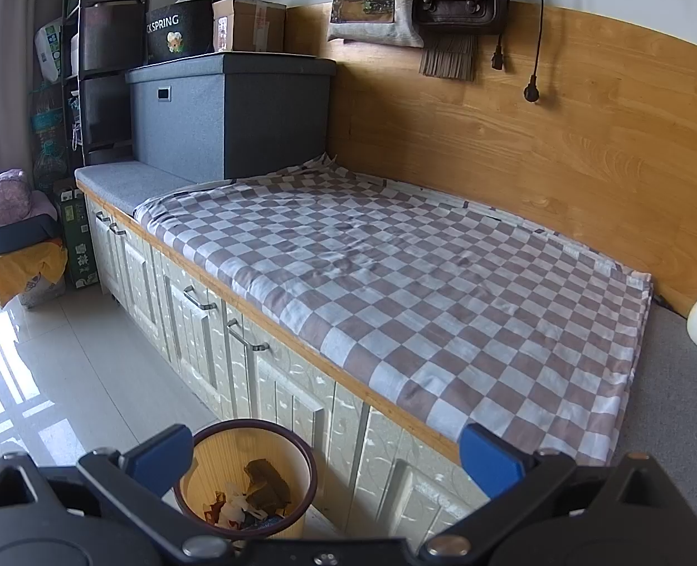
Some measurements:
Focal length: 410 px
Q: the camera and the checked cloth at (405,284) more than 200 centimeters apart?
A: no
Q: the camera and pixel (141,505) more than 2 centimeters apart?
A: yes
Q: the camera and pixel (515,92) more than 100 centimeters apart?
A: no
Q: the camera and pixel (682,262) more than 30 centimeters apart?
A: yes
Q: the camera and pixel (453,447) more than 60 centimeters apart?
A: no
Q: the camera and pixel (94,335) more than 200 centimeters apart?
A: no
